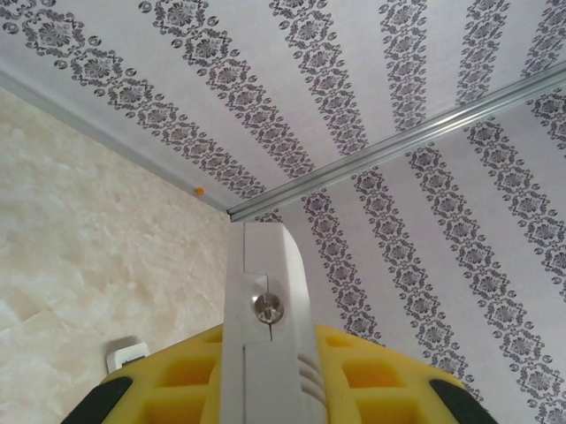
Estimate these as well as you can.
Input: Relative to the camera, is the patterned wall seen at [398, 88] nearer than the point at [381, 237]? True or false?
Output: true
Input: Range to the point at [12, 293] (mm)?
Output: 314 mm
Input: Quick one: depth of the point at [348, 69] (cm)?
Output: 58.5 cm
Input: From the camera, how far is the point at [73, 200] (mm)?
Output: 422 mm
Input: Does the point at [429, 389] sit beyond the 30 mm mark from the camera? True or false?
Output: true
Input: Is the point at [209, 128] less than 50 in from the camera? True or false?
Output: true
